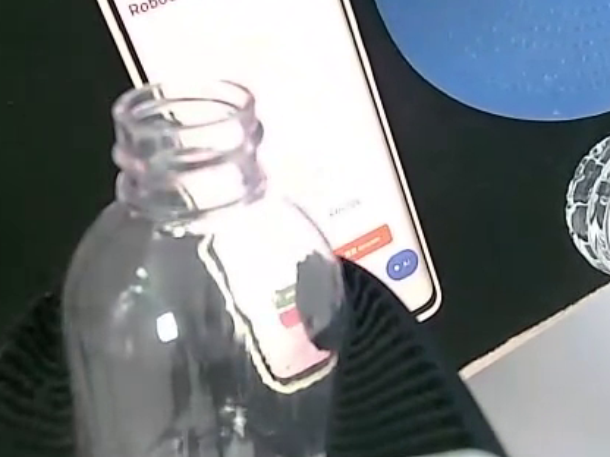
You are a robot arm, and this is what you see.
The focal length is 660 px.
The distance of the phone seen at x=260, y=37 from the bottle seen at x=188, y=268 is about 12.3 centimeters.
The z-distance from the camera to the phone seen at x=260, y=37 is 21.0 centimeters.
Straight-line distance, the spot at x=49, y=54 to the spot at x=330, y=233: 10.9 centimeters.
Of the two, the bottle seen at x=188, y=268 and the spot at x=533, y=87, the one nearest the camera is the bottle seen at x=188, y=268.
